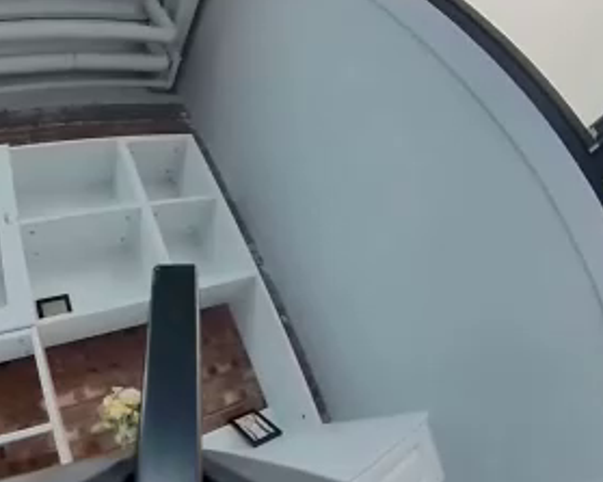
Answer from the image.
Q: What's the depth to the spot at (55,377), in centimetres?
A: 75.8 cm or so.
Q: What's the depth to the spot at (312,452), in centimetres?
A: 69.9 cm or so.
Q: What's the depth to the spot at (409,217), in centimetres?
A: 102.3 cm or so.
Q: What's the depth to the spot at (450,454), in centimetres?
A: 95.1 cm or so.
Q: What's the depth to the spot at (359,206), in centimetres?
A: 113.9 cm or so.
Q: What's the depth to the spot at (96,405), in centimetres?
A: 79.8 cm or so.
